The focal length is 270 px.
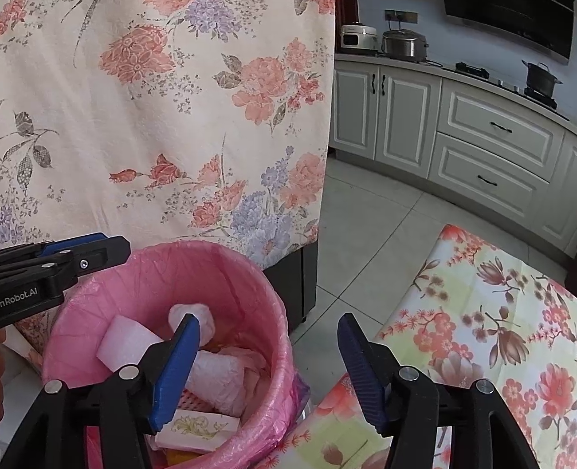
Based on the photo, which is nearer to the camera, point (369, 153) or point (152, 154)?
point (152, 154)

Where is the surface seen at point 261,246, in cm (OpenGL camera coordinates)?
(-5.3, -2.2, -52.5)

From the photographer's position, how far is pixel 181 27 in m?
0.238

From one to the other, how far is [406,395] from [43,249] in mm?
219

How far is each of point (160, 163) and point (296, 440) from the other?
1.106 ft

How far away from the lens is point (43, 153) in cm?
19.5

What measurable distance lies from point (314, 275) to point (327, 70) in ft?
1.917

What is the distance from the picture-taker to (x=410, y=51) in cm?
123.8

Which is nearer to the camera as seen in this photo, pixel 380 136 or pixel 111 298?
pixel 111 298

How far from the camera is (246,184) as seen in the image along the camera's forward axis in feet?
1.447

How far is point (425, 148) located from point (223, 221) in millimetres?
1447

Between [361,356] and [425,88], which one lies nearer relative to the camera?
[361,356]

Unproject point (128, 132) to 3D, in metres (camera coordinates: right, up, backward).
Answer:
(-0.182, 0.122, -0.263)

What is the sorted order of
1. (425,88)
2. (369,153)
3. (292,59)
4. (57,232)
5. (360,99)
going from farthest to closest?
(369,153) > (360,99) > (425,88) > (292,59) > (57,232)

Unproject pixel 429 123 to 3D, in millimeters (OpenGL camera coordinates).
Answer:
(806, 638, -1323)

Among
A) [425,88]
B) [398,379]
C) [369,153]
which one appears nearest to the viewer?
[398,379]

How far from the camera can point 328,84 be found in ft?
1.561

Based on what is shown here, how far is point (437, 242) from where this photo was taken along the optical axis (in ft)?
1.203

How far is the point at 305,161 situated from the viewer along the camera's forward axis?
1.758ft

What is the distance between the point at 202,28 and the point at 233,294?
13.26 inches

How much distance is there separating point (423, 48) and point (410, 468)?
1919 millimetres

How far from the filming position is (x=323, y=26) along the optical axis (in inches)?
15.59

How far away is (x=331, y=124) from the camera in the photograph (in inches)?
70.77
